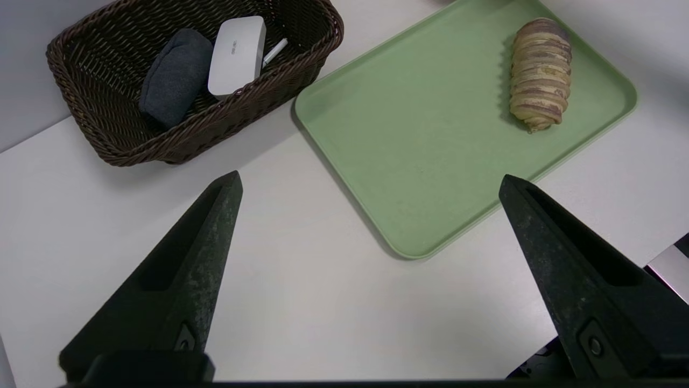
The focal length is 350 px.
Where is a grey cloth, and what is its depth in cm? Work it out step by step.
Location: (180, 68)
Endpoints: (150, 117), (203, 36)
Apparent size = sqrt((203 - 150)^2 + (117 - 36)^2) = 97 px
Physical size ≈ 12.5 cm
Distance from the camera = focal length * physical size / apparent size = 350 * 12.5 / 97 = 45.1 cm
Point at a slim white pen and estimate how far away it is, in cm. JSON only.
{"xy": [281, 44], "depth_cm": 47.5}
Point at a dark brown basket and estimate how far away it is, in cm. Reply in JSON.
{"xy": [101, 53], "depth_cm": 41.9}
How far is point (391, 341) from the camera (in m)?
0.370
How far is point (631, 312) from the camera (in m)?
0.069
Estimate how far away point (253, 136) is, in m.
0.460
